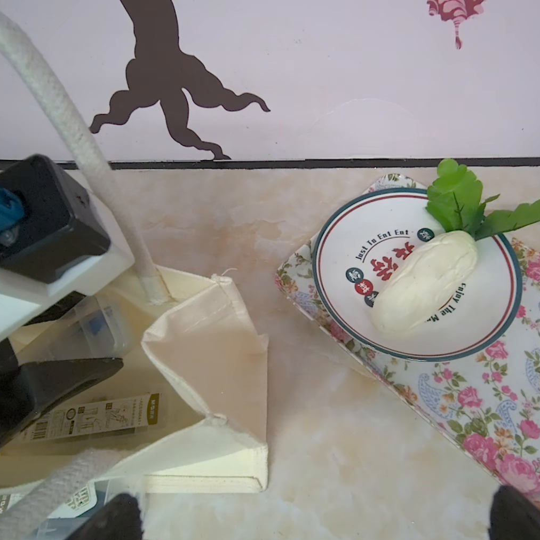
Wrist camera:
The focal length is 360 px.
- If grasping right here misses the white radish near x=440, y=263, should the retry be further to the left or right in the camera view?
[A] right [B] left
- [A]
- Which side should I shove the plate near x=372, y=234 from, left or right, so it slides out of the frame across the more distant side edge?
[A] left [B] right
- [B]
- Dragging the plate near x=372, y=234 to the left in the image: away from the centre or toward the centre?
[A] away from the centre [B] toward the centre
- [B]
